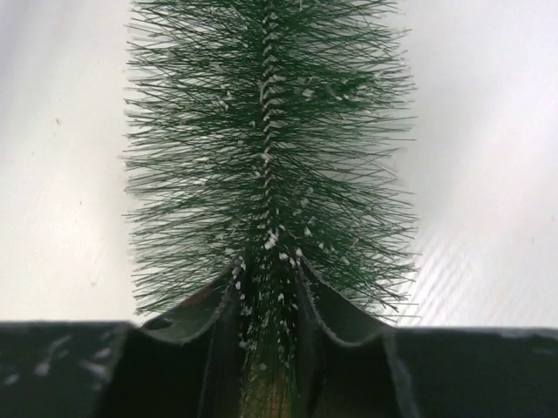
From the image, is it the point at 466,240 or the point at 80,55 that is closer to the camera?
the point at 466,240

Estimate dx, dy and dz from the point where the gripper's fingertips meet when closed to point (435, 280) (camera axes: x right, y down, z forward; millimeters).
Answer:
(99, 22, 59)

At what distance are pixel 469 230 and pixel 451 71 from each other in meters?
0.095

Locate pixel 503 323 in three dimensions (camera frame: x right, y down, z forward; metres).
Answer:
(0.135, 0.067, 0.203)

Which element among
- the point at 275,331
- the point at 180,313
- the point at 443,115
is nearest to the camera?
the point at 180,313

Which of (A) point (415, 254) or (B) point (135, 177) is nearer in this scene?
(A) point (415, 254)

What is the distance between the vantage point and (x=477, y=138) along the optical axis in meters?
0.199

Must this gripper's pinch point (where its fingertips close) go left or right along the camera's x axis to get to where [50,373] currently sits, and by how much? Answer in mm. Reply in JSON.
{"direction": "left", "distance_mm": 21}

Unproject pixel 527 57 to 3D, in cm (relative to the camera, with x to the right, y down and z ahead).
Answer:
(14.1, -8.8, 19.3)

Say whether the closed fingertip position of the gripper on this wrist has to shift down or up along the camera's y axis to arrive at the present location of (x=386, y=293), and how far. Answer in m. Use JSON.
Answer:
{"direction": "down", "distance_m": 0.030}

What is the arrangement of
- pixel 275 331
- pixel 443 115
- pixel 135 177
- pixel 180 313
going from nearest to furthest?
pixel 180 313
pixel 275 331
pixel 443 115
pixel 135 177

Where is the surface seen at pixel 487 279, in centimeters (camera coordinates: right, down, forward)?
(12.5, 4.1, 20.3)

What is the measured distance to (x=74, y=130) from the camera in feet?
0.784

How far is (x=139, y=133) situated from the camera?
0.222 meters

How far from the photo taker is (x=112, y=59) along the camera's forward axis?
0.231 meters

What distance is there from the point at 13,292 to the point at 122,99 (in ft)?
0.551

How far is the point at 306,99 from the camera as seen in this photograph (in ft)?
0.525

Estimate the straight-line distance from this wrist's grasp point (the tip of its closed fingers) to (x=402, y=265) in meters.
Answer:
0.101

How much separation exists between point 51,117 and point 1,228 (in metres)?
0.092

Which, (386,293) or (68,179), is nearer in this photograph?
(386,293)

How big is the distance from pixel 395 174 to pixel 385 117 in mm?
35

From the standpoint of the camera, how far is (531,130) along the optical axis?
0.194m

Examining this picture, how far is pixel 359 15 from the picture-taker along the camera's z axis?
0.201 m

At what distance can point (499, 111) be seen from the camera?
0.197m

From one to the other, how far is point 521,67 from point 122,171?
0.842 feet

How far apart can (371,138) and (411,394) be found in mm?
184

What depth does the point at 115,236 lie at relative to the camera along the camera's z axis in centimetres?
23.9
